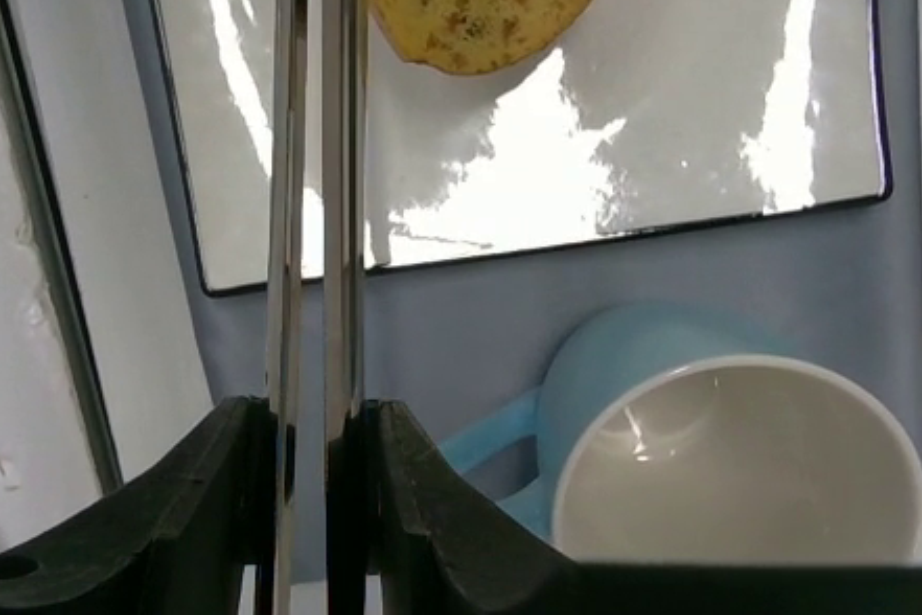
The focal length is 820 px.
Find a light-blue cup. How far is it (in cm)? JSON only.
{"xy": [736, 454], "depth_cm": 25.8}
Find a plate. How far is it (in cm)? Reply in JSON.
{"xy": [705, 128], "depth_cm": 24.9}
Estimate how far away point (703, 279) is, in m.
0.27
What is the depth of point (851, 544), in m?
0.20
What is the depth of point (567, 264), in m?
0.27
